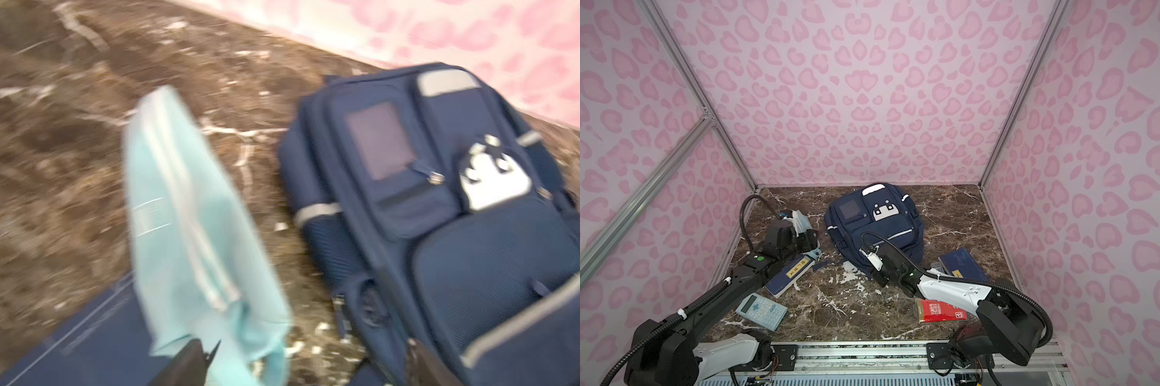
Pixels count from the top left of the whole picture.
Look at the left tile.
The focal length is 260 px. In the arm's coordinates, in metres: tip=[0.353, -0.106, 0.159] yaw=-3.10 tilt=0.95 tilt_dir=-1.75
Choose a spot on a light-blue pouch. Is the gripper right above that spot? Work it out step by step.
Light-blue pouch: at (197, 229)
Spot straight below the gripper: (255, 348)
Gap right in the picture ≈ -0.052 m
Gap up in the picture ≈ 0.079 m
Picture right, in the arm's axes = (cos(yaw), sin(yaw)) = (cos(-3.10), sin(-3.10)) = (-0.999, -0.042)
Picture up, in the arm's axes = (-sin(yaw), cos(yaw)) = (0.042, -0.999)
Move = gap right * picture right + gap up * picture up = -0.052 * (-0.999, -0.042) + 0.079 * (0.042, -0.999) = (0.055, -0.077) m
Target = tip + move = (0.353, -0.106) + (0.055, -0.077) = (0.408, -0.183) m
Distance to move = sqrt(0.055^2 + (-0.077)^2) = 0.095 m
Lined up (within 0.02 m)? 0.095 >= 0.02, so no
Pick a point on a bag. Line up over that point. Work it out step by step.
Bag: at (463, 234)
Spot straight below the gripper: (255, 348)
Gap right in the picture ≈ 0.215 m
Gap up in the picture ≈ 0.100 m
Picture right, in the arm's axes = (cos(yaw), sin(yaw)) = (cos(-3.10), sin(-3.10)) = (-0.999, -0.042)
Picture up, in the arm's axes = (-sin(yaw), cos(yaw)) = (0.042, -0.999)
Move = gap right * picture right + gap up * picture up = 0.215 * (-0.999, -0.042) + 0.100 * (0.042, -0.999) = (-0.211, -0.109) m
Target = tip + move = (0.353, -0.106) + (-0.211, -0.109) = (0.142, -0.215) m
Distance to move = sqrt((-0.211)^2 + (-0.109)^2) = 0.237 m
Already lined up (within 0.02 m)? 0.237 >= 0.02, so no
